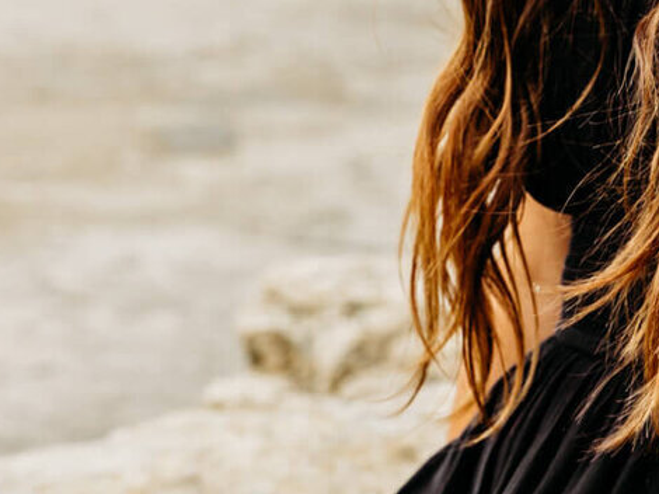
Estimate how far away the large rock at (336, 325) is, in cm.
318.9
